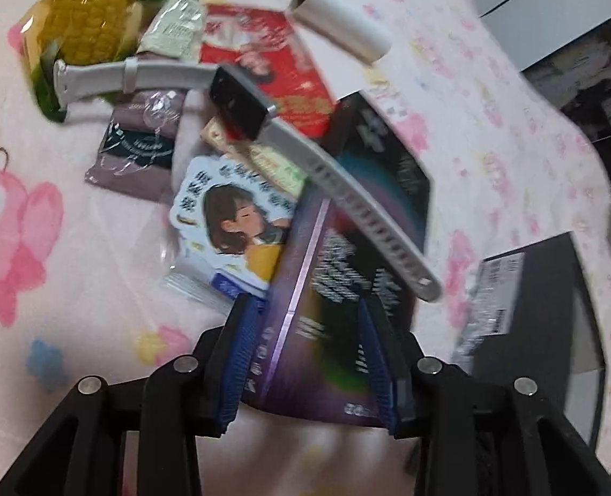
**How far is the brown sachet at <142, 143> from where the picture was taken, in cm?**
Close to 13.8 cm.

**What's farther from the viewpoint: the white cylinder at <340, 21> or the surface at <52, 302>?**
The farther one is the white cylinder at <340, 21>.

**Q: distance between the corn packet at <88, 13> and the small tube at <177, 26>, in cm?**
They're about 6.0 cm apart.

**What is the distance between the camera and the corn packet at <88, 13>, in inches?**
4.0 in or so.

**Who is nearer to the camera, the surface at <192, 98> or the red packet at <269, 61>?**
The surface at <192, 98> is the nearer one.

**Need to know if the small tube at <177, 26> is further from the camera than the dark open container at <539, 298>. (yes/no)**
no

